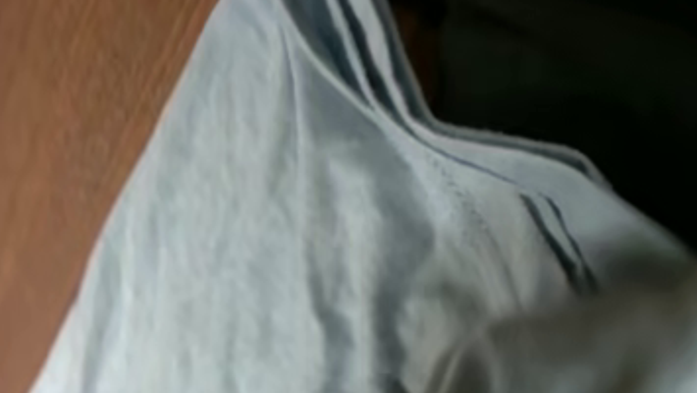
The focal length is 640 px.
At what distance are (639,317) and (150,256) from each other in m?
0.18

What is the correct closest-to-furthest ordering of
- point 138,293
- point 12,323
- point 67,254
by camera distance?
point 138,293, point 67,254, point 12,323

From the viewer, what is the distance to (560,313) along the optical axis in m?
0.15

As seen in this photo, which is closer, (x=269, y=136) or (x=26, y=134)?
(x=269, y=136)

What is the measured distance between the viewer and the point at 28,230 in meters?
0.31

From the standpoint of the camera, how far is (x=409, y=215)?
0.18m

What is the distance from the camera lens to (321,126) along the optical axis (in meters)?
0.19

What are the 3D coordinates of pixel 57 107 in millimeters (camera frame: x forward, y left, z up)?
(280, 120, 37)

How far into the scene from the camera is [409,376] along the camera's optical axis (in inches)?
7.34

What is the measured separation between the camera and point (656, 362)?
0.14 m

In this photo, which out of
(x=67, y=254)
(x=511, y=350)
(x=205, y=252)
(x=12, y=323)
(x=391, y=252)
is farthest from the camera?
(x=12, y=323)

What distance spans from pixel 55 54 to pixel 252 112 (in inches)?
4.46

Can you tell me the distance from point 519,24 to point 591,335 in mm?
76

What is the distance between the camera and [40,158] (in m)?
0.29

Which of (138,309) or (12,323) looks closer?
(138,309)

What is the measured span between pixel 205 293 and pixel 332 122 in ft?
0.30

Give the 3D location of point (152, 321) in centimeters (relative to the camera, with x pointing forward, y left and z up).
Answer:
(26.4, 7.8, -5.0)

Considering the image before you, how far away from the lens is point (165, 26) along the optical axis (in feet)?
0.75

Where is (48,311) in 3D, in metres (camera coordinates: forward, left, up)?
(0.316, 0.141, -0.055)

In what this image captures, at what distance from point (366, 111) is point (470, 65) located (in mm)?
34

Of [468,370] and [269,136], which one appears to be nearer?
[468,370]

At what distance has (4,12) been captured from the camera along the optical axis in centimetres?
29.3

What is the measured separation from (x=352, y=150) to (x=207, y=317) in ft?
0.32
